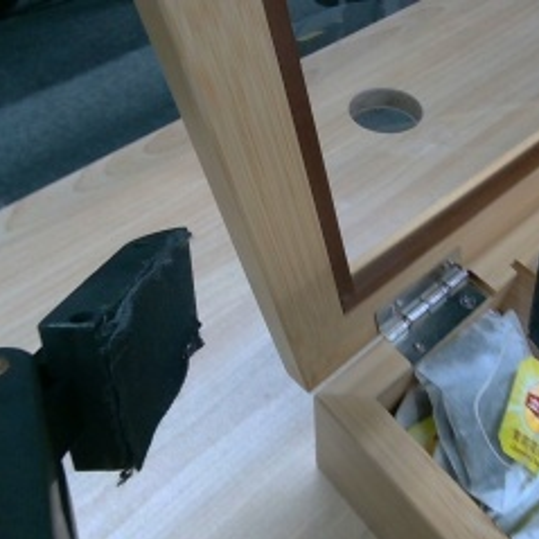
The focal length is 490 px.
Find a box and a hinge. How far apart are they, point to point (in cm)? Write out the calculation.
Box: at (486, 208), depth ≈ 16.0 cm
Hinge: at (445, 296), depth ≈ 15.6 cm
Difference across the image ≈ 3.2 cm
Depth difference = 16.0 - 15.6 = 0.4 cm
Distance = sqrt(difference across the image^2 + depth difference^2) = sqrt(3.2^2 + 0.4^2) = 3.2 cm
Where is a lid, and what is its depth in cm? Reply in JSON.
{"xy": [294, 172], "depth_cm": 10.6}
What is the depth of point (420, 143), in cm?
31.3
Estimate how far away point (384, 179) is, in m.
0.293
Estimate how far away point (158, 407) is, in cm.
8.6
